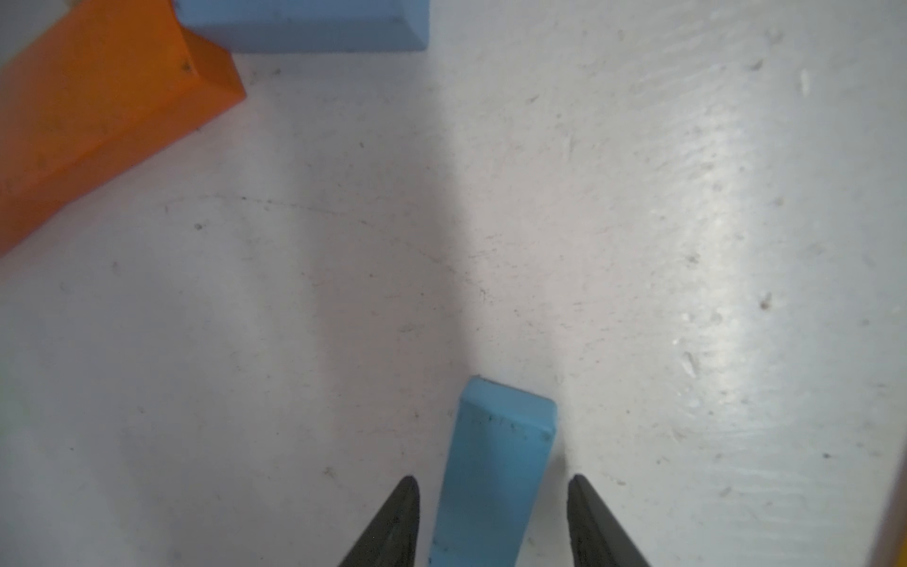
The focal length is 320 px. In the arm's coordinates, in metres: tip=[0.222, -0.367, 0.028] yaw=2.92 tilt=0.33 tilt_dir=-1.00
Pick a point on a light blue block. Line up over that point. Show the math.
Light blue block: at (500, 442)
Going straight down, the gripper lands at: (478, 480)
Error right in the image ≈ 0.007 m
Error up in the image ≈ 0.016 m
Image right, in the arm's axes = (cos(yaw), sin(yaw)) = (cos(2.92), sin(2.92)) = (-0.976, 0.220)
Image up, in the arm's axes = (-sin(yaw), cos(yaw)) = (-0.220, -0.976)
Move = error right × image right + error up × image up = 0.007 × (-0.976, 0.220) + 0.016 × (-0.220, -0.976) = (-0.010, -0.014) m
New position = tip + move = (0.222, -0.367) + (-0.010, -0.014) = (0.212, -0.381) m
Distance to move = √((-0.010)² + (-0.014)²) = 0.017 m
Lined up to begin with (within 0.02 m)? 0.017 < 0.02, so yes
